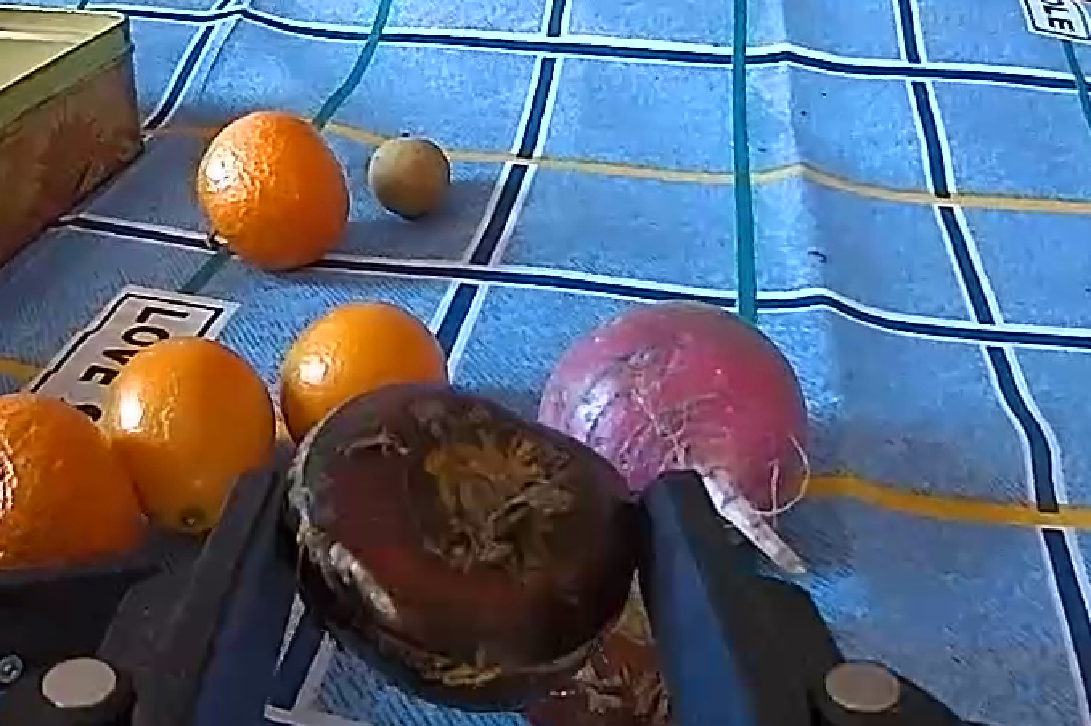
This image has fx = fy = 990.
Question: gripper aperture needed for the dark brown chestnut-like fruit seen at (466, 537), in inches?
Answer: Around 1.5in.

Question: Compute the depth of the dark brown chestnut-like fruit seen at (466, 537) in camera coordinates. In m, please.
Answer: Around 0.102m.

